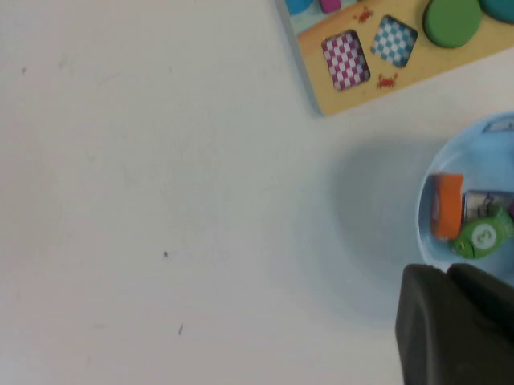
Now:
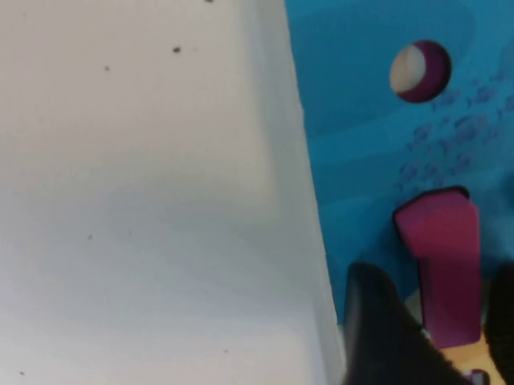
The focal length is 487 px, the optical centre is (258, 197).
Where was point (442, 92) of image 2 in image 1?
out of view
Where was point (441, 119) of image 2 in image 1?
out of view
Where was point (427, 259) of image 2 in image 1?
out of view
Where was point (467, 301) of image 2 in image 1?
out of view
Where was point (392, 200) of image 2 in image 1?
out of view
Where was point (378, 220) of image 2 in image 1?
out of view
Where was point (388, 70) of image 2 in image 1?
out of view
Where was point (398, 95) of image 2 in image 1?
out of view
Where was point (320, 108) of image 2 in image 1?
out of view
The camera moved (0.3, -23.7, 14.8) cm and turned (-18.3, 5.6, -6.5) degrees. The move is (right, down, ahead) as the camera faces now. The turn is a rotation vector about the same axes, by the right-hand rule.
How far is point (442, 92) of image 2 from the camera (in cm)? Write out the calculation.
Same point in image 1: out of view, so can't triangulate
Depth ≈ 9.7 cm
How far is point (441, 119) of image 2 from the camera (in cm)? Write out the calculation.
Same point in image 1: out of view, so can't triangulate
Depth ≈ 9.9 cm
